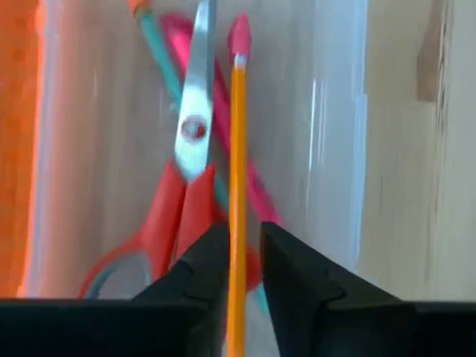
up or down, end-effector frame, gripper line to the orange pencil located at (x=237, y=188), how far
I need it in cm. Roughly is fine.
1 up
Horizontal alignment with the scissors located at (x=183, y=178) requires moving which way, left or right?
left
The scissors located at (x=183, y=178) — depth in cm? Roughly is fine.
14
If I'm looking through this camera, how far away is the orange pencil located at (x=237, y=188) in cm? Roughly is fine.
12
